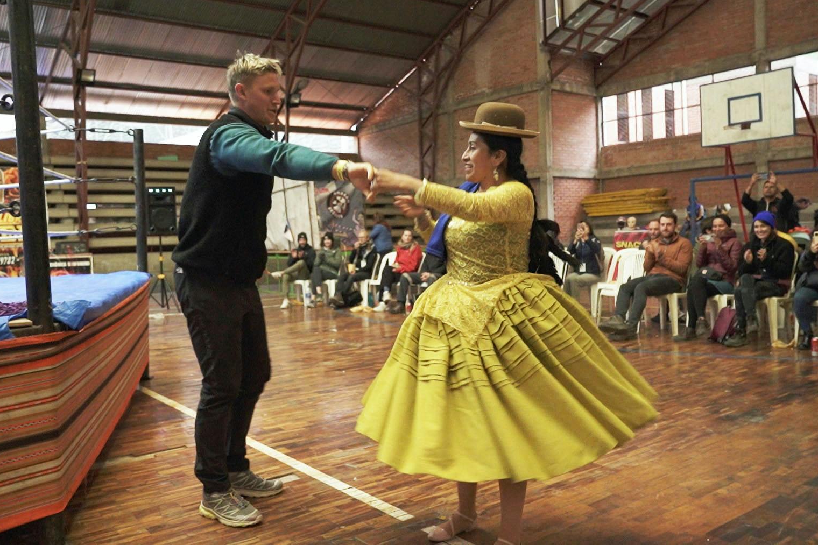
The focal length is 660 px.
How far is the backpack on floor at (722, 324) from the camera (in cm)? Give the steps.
Edge pixels: (730, 306), (717, 342)
Real span ≈ 33.8 cm
Span in the image = √((730 − 717)² + (342 − 306)²) = 38 px
Depth = focal length × real span ÷ span in the image = 660 × 33.8 ÷ 38 = 587.1 cm
